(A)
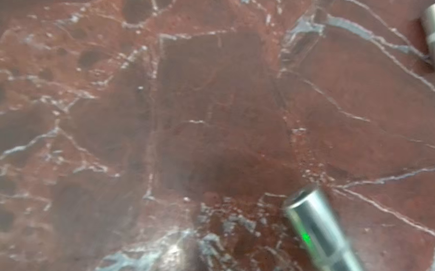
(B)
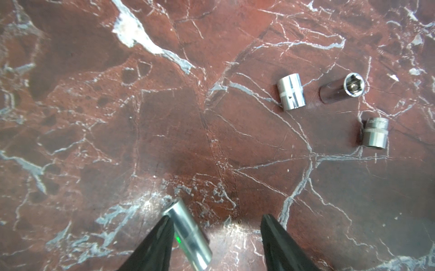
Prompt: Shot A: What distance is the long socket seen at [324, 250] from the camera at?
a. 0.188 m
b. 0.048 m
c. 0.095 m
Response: c. 0.095 m

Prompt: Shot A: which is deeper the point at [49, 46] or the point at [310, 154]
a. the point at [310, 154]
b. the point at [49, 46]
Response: b. the point at [49, 46]

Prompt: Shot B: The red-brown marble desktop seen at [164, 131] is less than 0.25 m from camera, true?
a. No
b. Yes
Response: b. Yes

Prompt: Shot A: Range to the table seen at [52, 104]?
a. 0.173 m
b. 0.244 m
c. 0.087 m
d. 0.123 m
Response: d. 0.123 m

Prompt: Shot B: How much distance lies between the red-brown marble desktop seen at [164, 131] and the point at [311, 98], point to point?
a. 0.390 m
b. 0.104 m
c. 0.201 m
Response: b. 0.104 m

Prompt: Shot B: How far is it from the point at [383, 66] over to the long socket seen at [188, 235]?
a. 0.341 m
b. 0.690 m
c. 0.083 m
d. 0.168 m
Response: d. 0.168 m

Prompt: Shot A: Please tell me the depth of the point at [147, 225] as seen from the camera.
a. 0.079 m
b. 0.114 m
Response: b. 0.114 m

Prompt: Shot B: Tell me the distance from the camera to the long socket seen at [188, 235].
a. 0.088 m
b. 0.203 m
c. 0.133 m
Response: a. 0.088 m

